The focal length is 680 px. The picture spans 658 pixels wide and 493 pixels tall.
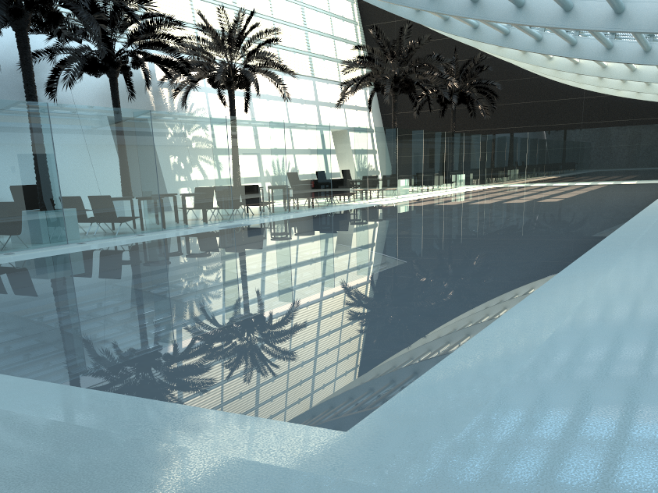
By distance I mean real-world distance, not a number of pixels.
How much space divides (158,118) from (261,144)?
4206 millimetres

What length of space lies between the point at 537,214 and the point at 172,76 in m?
12.2

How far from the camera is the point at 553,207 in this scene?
784 inches

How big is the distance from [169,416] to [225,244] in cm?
953

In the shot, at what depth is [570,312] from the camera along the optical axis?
19.4ft

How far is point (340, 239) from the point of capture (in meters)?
13.2

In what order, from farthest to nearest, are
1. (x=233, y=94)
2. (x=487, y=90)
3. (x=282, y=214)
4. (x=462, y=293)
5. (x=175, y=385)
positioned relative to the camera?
(x=487, y=90)
(x=233, y=94)
(x=282, y=214)
(x=462, y=293)
(x=175, y=385)

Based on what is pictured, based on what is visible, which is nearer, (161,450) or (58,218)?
(161,450)

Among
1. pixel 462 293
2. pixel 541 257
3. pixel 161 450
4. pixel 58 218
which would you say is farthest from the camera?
pixel 58 218

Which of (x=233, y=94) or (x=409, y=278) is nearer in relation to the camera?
(x=409, y=278)

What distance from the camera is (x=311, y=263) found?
32.6 feet

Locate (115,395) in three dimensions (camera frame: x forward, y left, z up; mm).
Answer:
(4054, 1310, -902)

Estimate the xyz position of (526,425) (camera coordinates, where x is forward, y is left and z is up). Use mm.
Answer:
(3260, -970, -867)

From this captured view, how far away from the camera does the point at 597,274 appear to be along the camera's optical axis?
25.7 feet

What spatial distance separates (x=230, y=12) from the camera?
1244 inches

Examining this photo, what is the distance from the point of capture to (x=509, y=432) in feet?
10.4

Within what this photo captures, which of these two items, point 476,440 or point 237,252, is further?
point 237,252

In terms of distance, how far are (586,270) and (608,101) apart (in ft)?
106

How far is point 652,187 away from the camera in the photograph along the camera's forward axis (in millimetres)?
29450

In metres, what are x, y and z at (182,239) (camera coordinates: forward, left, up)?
(14.54, 3.08, 0.15)

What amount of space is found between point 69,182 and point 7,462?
11758 millimetres

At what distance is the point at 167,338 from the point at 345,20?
126 feet

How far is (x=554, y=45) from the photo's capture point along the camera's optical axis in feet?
68.3
